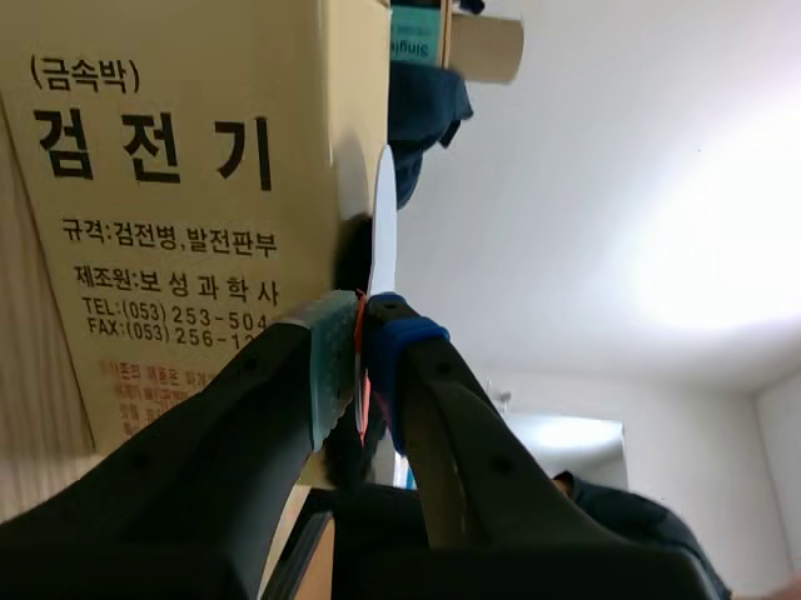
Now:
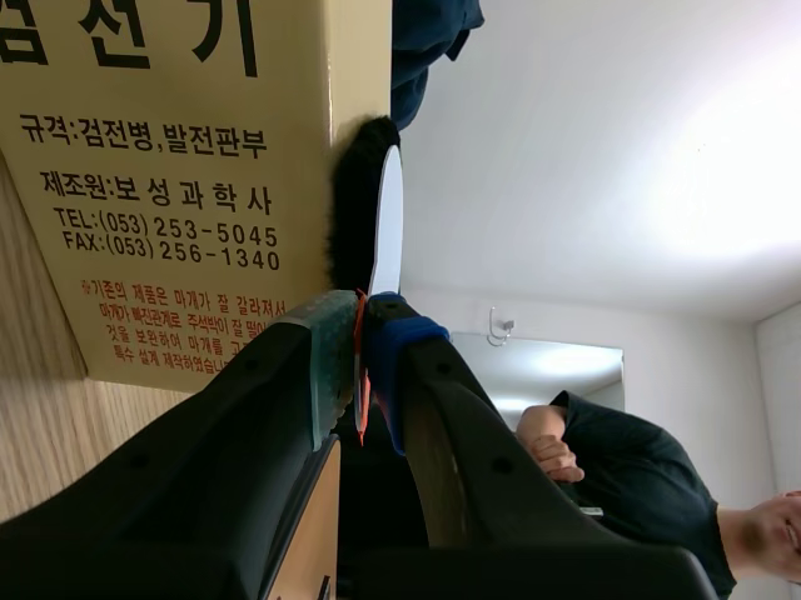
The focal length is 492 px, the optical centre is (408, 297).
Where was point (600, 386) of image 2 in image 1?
[601, 463]
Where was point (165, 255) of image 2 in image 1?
[180, 340]
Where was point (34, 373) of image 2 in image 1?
[47, 448]
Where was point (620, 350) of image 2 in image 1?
[619, 423]
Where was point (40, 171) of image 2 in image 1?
[74, 266]
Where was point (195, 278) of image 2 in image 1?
[206, 360]
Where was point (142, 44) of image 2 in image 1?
[174, 164]
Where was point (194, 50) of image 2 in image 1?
[219, 169]
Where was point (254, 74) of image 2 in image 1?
[269, 188]
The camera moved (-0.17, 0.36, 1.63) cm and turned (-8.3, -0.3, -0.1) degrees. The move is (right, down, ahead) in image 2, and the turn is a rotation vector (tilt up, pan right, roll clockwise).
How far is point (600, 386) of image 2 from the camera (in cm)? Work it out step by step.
In image 1: (601, 463)
Lens distortion: small
Without the rotation = (601, 463) rotated by (8.3, 0.3, 0.1) degrees = (597, 387)
Parallax in x = 597 - 600 = -3 px, too small to triangulate
Depth ~ 264.7 cm
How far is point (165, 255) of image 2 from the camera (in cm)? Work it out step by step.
In image 1: (180, 340)
Lens distortion: small
Without the rotation = (180, 340) rotated by (8.3, 0.3, 0.1) degrees = (184, 268)
Parallax in x = 184 - 165 = 19 px
Pixels from centre = 184 - 408 = -224 px
Depth = (focal length * move right - pixels from centre * move ahead) / parallax = (492 * (-0.17) - (-224) * 1.63) / 19 = (-83.64 - (-365.12)) / 19 = 281.48 / 19 = 14.8 cm
